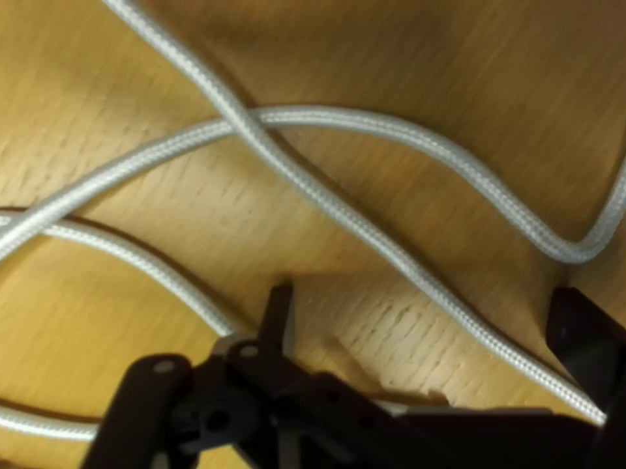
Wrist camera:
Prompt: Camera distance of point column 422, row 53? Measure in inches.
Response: About 5.5in.

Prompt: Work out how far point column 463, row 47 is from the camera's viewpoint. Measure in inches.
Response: The camera is 5.5in from point column 463, row 47.

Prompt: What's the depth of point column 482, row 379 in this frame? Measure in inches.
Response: About 6.4in from the camera.

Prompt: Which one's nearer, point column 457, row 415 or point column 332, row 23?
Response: Point column 457, row 415, I think.

